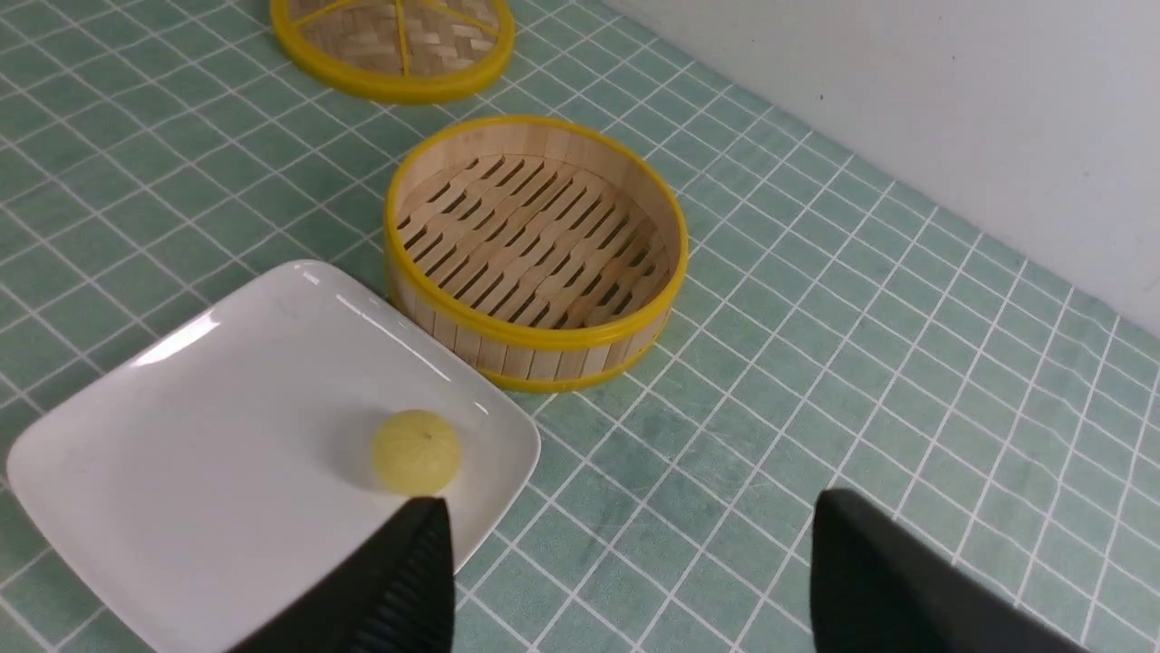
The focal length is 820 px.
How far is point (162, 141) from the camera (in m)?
0.65
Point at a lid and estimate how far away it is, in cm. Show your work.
Position in the image: (401, 51)
Edge pixels: (287, 52), (510, 52)
Span in the image = 510 - 287 = 223 px
Actual span: about 20.0 cm
Depth = focal length * actual span / span in the image = 820 * 20.0 / 223 = 73.5 cm
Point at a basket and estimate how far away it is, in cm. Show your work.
Position in the image: (533, 223)
Edge pixels: (411, 153), (655, 337)
Span in the image = sqrt((655 - 411)^2 + (337 - 153)^2) = 306 px
Actual span: about 22.7 cm
Depth = focal length * actual span / span in the image = 820 * 22.7 / 306 = 60.8 cm
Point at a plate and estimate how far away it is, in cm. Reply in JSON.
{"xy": [191, 474], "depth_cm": 49.4}
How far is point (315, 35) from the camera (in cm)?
74.0
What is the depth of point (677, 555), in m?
0.54
